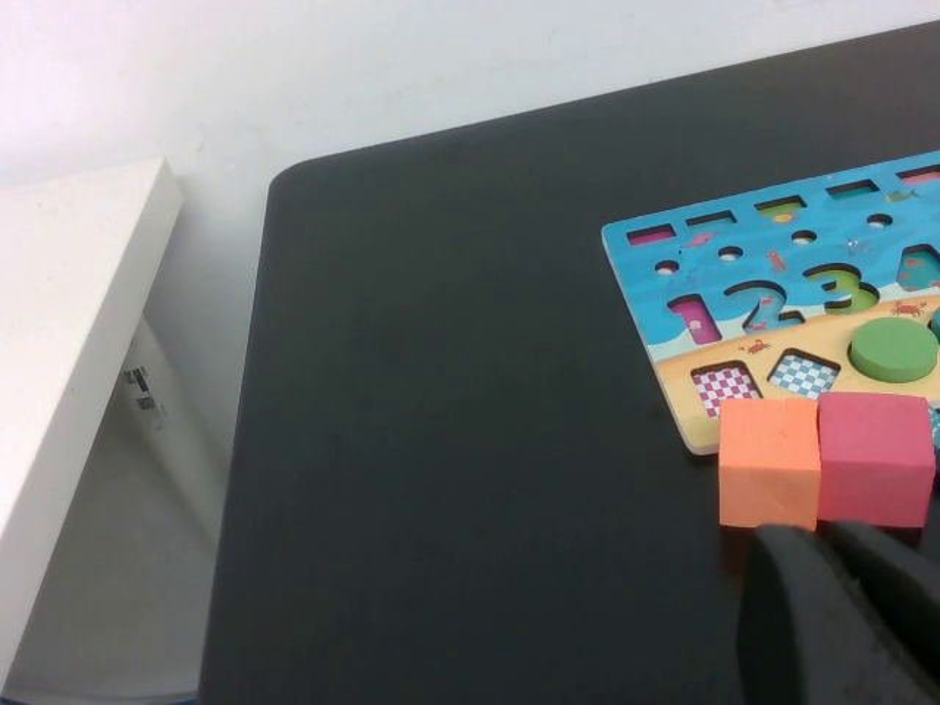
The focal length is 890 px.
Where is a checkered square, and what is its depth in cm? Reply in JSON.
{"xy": [729, 382], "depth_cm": 40.1}
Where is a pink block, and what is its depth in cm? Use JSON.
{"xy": [876, 439], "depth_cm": 32.1}
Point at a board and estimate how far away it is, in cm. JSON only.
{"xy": [752, 287], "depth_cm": 44.8}
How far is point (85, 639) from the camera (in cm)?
85.7
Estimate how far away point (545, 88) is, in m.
0.646
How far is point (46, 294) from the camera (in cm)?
52.7
